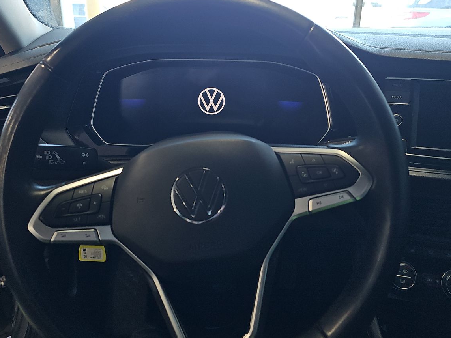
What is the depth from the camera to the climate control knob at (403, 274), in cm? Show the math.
Edge pixels: (409, 263), (400, 290)
Actual size across the line of sight ~ 4.2 cm
Apparent size = sqrt((409 - 400)**2 + (290 - 263)**2) = 28 px
Focal length ~ 420 px
Depth = focal length * actual size / apparent size = 420 * 4.2 / 28 = 63.0 cm
